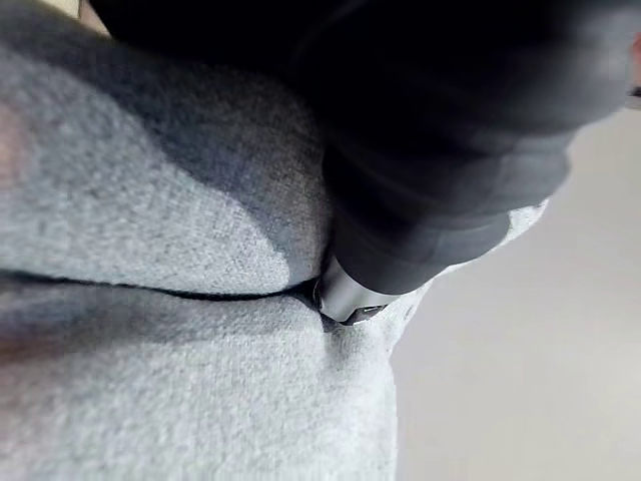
The camera's distance to the cloth @ (150, 381) comes out to 71 millimeters.
In this image, the depth of the point at (427, 260) is roughly 74 millimeters.
The camera sees the point at (191, 98) at a depth of 67 millimeters.
Seen from the camera, the point at (293, 156) lies at a depth of 66 millimeters.
Looking through the camera, the point at (115, 74) is about 62 millimeters away.
In the real scene, the cloth @ (150, 381) and the point at (293, 156) are separated by 61 millimeters, point to point.
